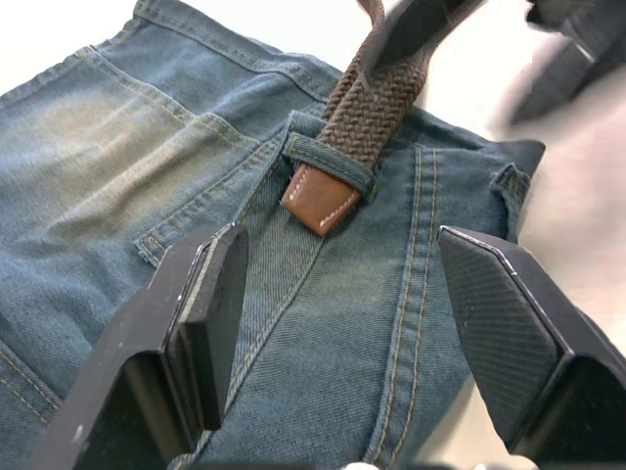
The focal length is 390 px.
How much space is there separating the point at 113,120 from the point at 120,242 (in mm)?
130

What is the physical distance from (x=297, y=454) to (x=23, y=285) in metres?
0.17

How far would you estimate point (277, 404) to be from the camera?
15.6 centimetres

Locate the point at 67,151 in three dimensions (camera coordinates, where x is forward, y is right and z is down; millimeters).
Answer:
(285, -180, -61)

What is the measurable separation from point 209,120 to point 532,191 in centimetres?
20.9

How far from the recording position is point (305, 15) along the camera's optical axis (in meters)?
0.37

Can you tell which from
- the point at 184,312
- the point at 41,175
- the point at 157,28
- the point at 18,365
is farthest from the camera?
the point at 157,28

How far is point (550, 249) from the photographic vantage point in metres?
0.18

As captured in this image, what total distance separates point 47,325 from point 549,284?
0.698ft

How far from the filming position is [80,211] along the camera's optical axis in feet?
0.79

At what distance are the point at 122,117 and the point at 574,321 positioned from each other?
32.2 cm

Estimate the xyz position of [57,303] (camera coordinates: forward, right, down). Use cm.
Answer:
(19.4, -12.8, 3.5)

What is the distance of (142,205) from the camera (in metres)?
0.24

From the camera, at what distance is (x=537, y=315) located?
6.5cm

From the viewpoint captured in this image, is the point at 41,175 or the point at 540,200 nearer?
the point at 540,200

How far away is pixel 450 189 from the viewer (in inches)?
8.03

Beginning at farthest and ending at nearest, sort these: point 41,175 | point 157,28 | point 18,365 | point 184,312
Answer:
point 157,28 → point 41,175 → point 18,365 → point 184,312

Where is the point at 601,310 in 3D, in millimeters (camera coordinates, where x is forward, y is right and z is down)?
(164, 125, 33)

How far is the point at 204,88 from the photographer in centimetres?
30.5

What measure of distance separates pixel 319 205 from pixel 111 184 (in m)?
0.15

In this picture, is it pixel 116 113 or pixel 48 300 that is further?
pixel 116 113

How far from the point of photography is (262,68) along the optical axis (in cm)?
30.6
